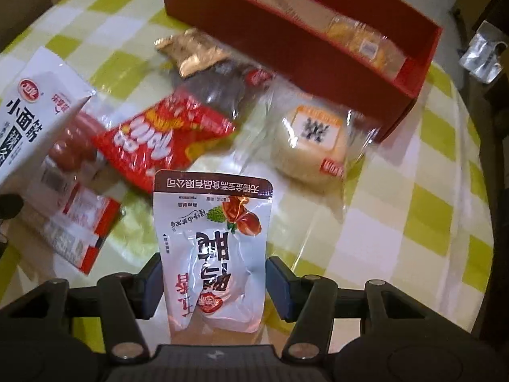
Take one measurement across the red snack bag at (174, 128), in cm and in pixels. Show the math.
True span ≈ 8.8 cm
Opposite edges: (116, 168), (208, 106)
Span in pixels = sqrt((208 - 116)^2 + (168 - 106)^2) = 111 px
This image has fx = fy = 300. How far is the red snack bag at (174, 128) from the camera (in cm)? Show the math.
Depth = focal length * true span / span in pixels = 300 * 8.8 / 111 = 23.8 cm
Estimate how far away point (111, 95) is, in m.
0.264
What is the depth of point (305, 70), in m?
0.245
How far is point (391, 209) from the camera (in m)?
0.222
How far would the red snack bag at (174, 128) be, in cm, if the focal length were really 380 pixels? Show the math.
Depth = focal length * true span / span in pixels = 380 * 8.8 / 111 = 30.1 cm
